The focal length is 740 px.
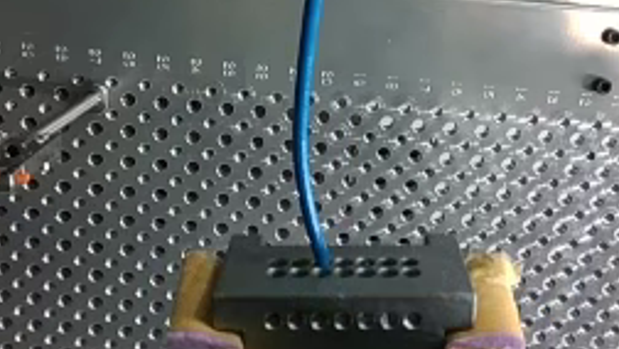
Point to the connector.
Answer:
(342, 313)

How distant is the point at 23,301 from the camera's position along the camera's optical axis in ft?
1.650

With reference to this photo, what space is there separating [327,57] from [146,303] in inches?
8.08

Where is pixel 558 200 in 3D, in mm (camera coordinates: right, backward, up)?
(161, -473, -17)

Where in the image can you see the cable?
(300, 101)

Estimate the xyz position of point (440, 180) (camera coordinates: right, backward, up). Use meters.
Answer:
(0.084, -0.471, -0.004)

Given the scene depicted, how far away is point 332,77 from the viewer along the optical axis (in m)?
0.452

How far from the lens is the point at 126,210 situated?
0.482 meters

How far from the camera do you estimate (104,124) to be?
0.465 metres

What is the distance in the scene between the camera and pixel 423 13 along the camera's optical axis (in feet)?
1.439

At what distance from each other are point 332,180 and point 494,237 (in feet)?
0.373

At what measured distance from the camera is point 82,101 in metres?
0.432

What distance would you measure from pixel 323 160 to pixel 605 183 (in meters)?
0.182

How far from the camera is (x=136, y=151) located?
47.0 cm

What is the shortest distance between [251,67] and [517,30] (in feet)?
0.531

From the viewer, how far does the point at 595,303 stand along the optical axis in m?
0.496
